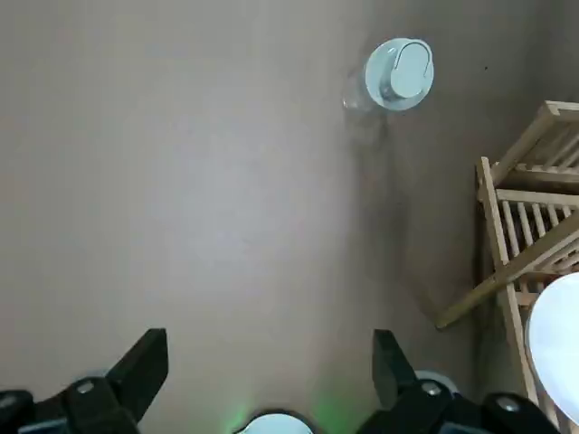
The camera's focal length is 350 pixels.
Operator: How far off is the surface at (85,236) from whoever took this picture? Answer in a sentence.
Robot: The surface at (85,236) sits 59.3 centimetres from the camera.
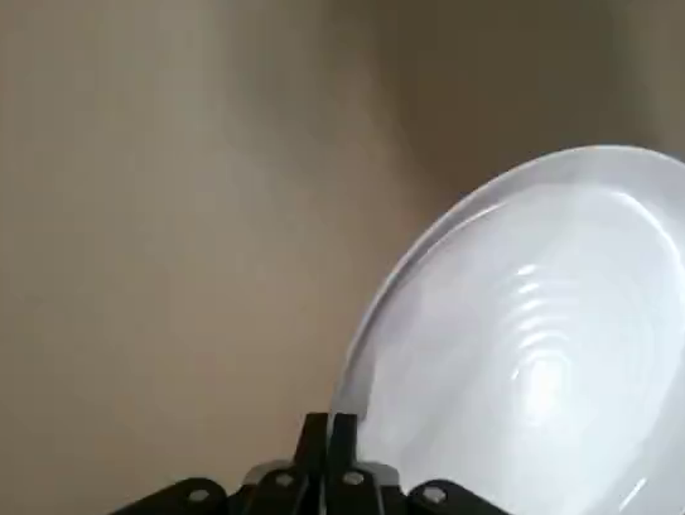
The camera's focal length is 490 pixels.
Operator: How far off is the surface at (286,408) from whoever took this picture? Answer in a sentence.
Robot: The surface at (286,408) sits 38.2 centimetres from the camera.
